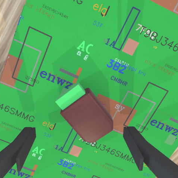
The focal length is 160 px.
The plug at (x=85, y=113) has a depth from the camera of 12 cm.
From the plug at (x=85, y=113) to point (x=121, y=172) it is 8 cm.
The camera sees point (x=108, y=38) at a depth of 13 cm.
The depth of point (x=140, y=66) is 13 cm.
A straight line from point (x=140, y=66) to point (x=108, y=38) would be 3 cm long.
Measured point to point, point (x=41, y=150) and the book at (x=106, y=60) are 10 cm apart.
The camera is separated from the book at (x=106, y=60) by 13 cm.
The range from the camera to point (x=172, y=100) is 14 cm.
